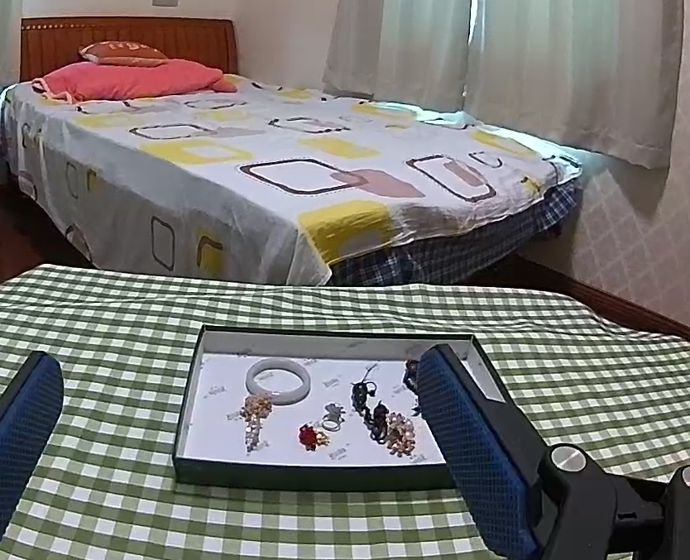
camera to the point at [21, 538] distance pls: About 297 millimetres.
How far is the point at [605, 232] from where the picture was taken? About 1814 millimetres.
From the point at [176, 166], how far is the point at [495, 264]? About 948 millimetres.
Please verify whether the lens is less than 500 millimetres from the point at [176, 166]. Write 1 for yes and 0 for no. 0
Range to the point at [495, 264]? About 1467 millimetres.
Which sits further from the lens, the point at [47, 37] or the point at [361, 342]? The point at [47, 37].
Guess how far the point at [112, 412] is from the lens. About 452 millimetres.
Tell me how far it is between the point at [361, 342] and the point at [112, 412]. About 288 millimetres.
